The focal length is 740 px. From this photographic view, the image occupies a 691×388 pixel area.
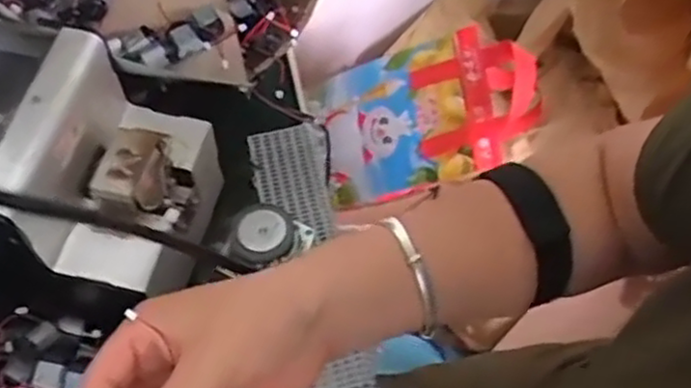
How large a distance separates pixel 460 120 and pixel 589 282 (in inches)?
18.78

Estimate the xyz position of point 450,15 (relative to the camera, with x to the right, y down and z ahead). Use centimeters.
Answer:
(15.5, -26.3, 109.2)

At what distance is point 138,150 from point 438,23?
753 millimetres

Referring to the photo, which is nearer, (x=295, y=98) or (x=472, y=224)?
(x=472, y=224)

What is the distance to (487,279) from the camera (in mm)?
402

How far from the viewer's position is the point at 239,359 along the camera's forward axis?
0.310 metres

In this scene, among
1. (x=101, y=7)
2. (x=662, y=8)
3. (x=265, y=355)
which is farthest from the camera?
(x=662, y=8)

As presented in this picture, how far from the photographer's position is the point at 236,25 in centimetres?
52.3

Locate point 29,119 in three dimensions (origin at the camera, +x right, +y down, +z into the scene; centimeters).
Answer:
(-16.9, -4.0, 39.4)

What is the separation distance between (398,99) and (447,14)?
24.4 centimetres

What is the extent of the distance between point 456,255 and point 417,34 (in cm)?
73.1

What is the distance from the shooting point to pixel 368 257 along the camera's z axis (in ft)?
1.171

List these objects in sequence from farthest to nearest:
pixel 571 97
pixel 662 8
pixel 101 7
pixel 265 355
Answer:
pixel 571 97 > pixel 662 8 > pixel 101 7 > pixel 265 355

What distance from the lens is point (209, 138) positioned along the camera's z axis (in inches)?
19.03

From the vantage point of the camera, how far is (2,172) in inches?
14.84

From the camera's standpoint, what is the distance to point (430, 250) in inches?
16.30

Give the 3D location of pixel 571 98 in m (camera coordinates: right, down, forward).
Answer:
(0.322, -0.135, 1.050)

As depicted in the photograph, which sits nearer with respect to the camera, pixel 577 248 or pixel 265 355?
pixel 265 355

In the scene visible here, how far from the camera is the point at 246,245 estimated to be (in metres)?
0.488

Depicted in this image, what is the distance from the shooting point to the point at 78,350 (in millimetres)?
459

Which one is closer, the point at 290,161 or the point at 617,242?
the point at 617,242

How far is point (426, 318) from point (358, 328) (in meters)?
0.036

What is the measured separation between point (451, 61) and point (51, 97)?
56.0cm
